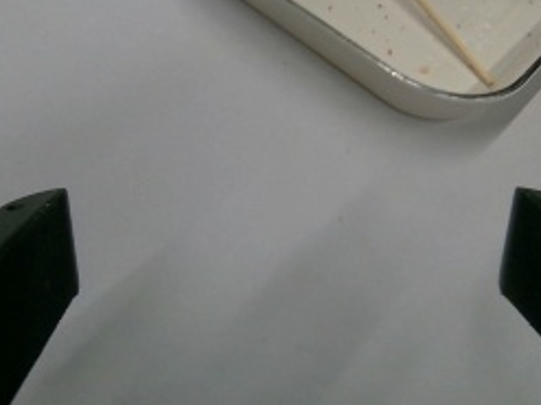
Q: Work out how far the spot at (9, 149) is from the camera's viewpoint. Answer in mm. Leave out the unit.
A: 135
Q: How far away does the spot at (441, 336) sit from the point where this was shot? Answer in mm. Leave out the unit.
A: 126
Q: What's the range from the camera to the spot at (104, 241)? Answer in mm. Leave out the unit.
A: 125
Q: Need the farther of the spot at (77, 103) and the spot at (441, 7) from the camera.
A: spot at (441, 7)
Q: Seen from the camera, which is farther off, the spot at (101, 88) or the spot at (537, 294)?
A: spot at (101, 88)
